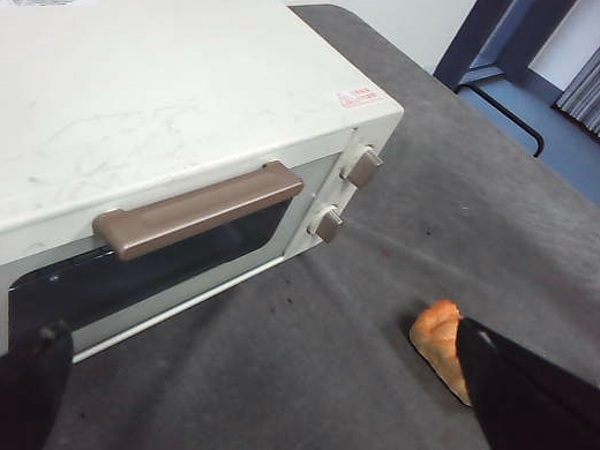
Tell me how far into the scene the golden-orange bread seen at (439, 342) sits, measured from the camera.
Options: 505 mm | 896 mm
505 mm
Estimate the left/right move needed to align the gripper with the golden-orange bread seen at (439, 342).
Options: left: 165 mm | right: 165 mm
right: 165 mm
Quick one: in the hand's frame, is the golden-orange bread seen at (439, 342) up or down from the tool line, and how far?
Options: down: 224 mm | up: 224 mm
down: 224 mm
